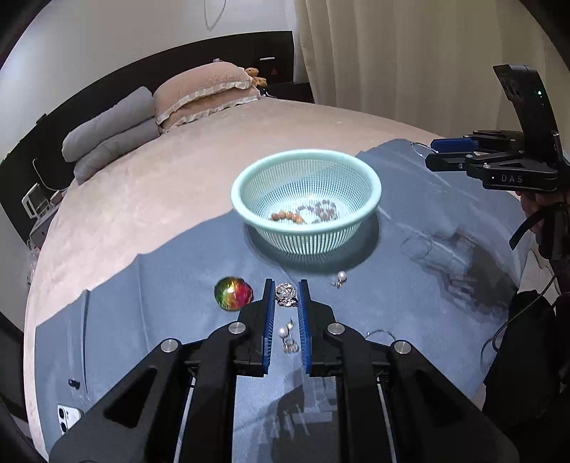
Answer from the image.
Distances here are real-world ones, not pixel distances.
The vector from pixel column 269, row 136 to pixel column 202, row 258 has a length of 47cm.
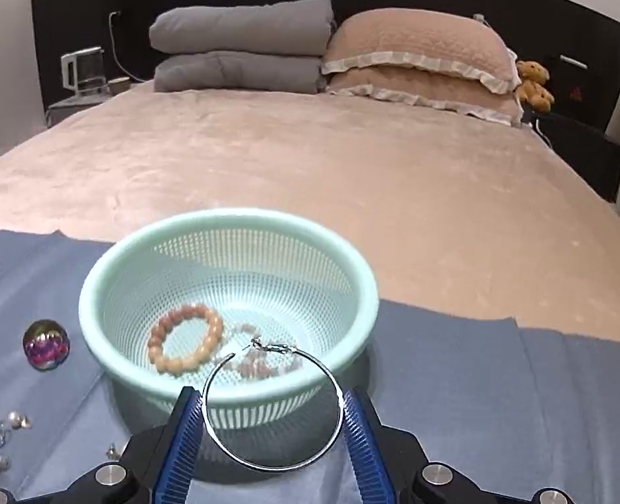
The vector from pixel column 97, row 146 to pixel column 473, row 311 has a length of 77cm.
